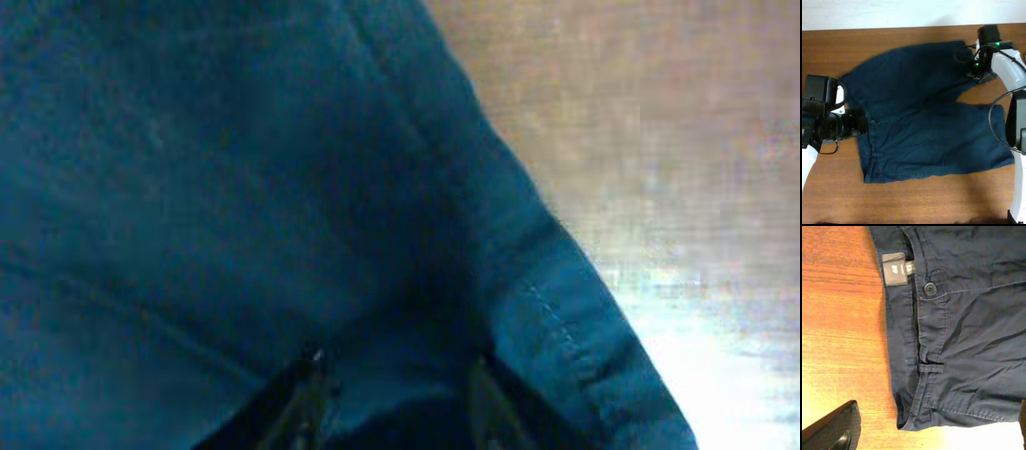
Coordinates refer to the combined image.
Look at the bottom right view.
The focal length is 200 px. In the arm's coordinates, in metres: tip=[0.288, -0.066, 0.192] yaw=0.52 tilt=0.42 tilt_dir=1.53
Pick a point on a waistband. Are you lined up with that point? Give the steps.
Waistband: at (905, 350)
Going straight down, the gripper lands at: (908, 349)
Offset right in the image ≈ -0.005 m
Offset up in the image ≈ -0.001 m
Image right, in the arm's axes = (cos(yaw), sin(yaw)) = (cos(0.52), sin(0.52)) = (0.868, 0.497)
Image up, in the arm's axes = (-sin(yaw), cos(yaw)) = (-0.497, 0.868)
Move = offset right × image right + offset up × image up = -0.005 × (0.868, 0.497) + (-0.001) × (-0.497, 0.868) = (-0.004, -0.003) m
Goal = tip + move = (0.288, -0.066) + (-0.004, -0.003) = (0.284, -0.069) m
Length of the move = √((-0.004)² + (-0.003)²) = 0.005 m
Lined up (within 0.02 m)? 0.005 < 0.02, so yes
